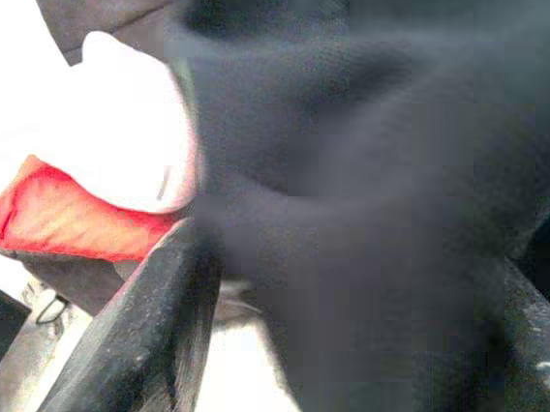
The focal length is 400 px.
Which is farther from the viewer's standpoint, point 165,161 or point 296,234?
point 165,161

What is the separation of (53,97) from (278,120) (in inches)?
29.12

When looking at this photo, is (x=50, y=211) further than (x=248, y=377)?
No

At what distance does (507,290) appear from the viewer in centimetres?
6.5

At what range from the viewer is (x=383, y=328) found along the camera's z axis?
6.0 cm

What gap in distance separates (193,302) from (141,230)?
720 millimetres

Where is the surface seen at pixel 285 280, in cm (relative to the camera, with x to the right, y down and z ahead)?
(0.2, 1.2, 6.3)

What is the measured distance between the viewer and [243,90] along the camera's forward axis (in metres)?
0.076

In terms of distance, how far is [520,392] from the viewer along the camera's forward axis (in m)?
0.059

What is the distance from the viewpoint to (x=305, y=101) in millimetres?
74

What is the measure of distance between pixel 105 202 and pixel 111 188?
0.077 m

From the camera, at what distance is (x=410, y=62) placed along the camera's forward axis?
2.64 inches

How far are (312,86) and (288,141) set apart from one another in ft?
0.038

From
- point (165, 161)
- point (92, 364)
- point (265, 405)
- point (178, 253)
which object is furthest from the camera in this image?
point (265, 405)

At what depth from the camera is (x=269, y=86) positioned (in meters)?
0.075

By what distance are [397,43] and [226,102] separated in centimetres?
3.4

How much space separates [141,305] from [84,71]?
0.821 meters

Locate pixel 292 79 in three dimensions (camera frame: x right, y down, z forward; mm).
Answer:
(3, -24, 74)

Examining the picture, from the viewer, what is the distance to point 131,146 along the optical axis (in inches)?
27.17

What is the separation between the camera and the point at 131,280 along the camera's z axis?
71 mm

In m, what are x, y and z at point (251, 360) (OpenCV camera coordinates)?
(-0.059, 0.387, 0.972)

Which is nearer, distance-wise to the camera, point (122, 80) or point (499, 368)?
point (499, 368)

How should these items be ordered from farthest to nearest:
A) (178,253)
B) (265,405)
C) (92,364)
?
(265,405), (178,253), (92,364)
